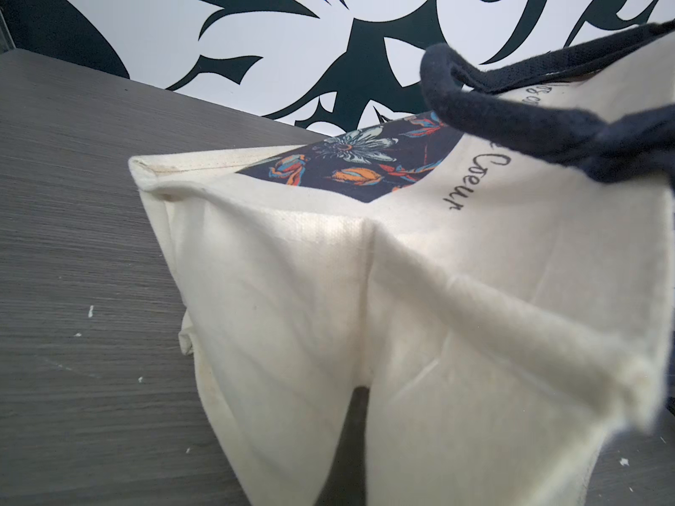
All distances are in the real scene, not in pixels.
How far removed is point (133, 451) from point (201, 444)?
0.036m

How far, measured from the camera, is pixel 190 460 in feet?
0.629

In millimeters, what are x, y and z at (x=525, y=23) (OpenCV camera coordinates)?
(326, -373, 444)

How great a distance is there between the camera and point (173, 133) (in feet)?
1.343

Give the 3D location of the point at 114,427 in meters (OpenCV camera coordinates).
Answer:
(-0.136, 0.101, 0.195)

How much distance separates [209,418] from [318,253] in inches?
6.22

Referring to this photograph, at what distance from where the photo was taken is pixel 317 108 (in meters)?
0.527

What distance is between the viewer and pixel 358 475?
6.3 centimetres

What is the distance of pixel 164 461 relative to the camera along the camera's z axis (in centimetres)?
18.9

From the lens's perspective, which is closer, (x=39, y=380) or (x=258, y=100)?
(x=39, y=380)

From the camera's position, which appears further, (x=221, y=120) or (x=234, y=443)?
(x=221, y=120)

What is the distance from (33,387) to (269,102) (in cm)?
46.5

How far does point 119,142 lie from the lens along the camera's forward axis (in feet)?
1.208

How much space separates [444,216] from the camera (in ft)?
0.309

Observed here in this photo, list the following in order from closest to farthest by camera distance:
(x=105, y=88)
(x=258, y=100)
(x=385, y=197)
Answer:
(x=385, y=197) → (x=105, y=88) → (x=258, y=100)

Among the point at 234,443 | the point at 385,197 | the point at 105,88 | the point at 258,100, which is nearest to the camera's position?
the point at 385,197

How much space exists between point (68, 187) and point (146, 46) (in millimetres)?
287

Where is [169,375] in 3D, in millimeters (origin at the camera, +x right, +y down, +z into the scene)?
(-118, 81, 220)

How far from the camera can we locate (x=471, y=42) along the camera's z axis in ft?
1.519

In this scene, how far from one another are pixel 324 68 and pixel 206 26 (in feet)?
0.602

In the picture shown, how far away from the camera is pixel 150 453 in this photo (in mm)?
190

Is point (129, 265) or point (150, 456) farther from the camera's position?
point (129, 265)

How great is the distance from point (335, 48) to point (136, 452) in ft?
1.735
